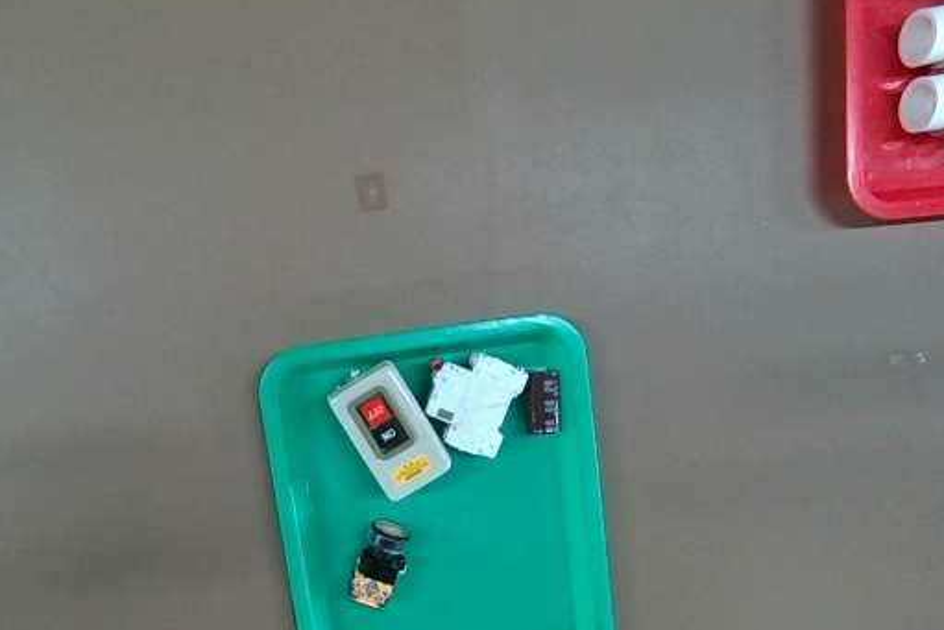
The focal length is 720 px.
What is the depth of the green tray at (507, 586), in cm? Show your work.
True size ≈ 26.3 cm
Edge pixels: (283, 545), (600, 501)
Apparent size = √((600 − 283)² + (545 − 501)²) = 320 px
Depth = focal length × true size ÷ apparent size = 720 × 26.3 ÷ 320 = 59.2 cm
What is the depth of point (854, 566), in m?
0.625
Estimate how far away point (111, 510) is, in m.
0.602
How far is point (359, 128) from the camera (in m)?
0.565
